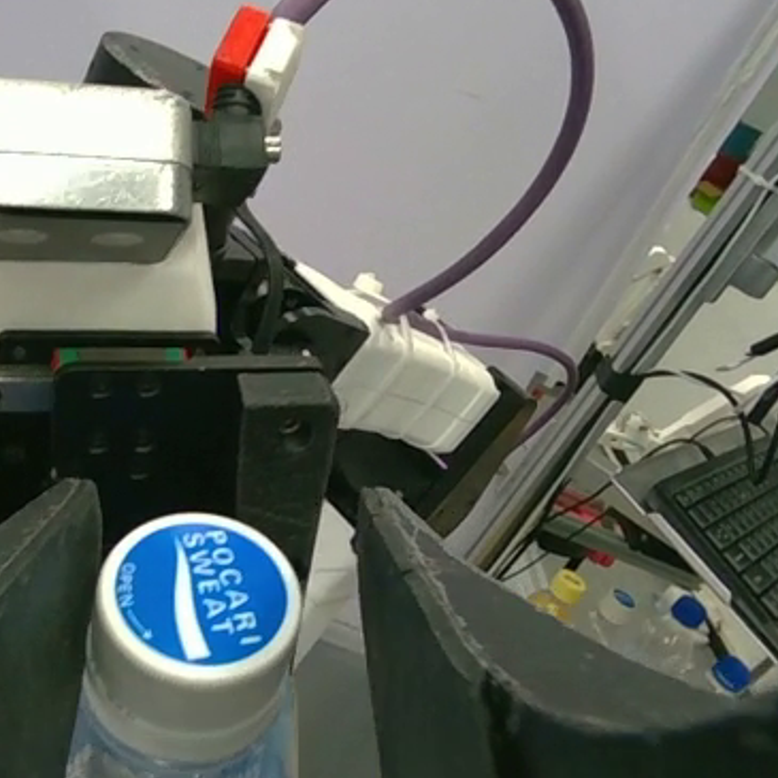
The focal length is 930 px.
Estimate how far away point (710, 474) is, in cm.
75.0
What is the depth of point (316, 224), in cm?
85.3
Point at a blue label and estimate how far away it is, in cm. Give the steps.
Pixel: (199, 587)
Endpoints: (116, 593), (288, 593)
Apparent size = 288 − 116 = 172 px
Actual size ≈ 2.4 cm
Depth = focal length × actual size / apparent size = 930 × 2.4 / 172 = 13.0 cm
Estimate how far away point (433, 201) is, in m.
0.840
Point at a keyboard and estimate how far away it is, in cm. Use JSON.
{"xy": [770, 533], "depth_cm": 73.5}
